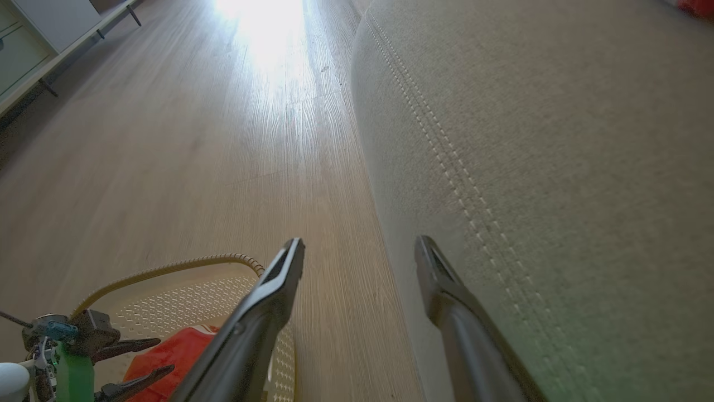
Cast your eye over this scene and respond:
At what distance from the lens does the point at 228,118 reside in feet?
2.83

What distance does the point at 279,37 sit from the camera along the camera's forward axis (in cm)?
121.4

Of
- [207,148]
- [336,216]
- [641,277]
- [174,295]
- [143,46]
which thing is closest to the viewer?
[641,277]

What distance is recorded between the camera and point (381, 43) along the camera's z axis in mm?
256

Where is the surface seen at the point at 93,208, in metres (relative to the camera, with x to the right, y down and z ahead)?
(-0.707, 0.016, 0.724)

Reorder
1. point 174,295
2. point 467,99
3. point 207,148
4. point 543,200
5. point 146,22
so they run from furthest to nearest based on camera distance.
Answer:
point 146,22
point 207,148
point 174,295
point 467,99
point 543,200

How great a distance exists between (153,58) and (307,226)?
4.890 ft

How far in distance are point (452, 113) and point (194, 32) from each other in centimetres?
189.9

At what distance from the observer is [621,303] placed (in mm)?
87

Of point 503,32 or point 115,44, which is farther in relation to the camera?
point 115,44

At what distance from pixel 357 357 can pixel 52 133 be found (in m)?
1.52

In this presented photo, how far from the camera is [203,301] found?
390mm

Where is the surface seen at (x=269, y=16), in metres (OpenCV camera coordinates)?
(-0.460, -0.976, 1.432)

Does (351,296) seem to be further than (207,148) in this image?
No

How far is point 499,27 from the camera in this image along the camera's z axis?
0.586 ft

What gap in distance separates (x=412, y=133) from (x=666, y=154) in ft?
0.39

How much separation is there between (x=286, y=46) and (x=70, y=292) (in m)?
1.06

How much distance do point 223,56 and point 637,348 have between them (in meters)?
1.48

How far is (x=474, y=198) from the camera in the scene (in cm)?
13.4

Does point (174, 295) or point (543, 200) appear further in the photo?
point (174, 295)

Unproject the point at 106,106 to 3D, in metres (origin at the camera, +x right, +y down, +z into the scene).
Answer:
(-1.059, -0.407, 1.132)

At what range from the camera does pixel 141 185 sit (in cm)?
74.1

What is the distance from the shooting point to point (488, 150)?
136mm
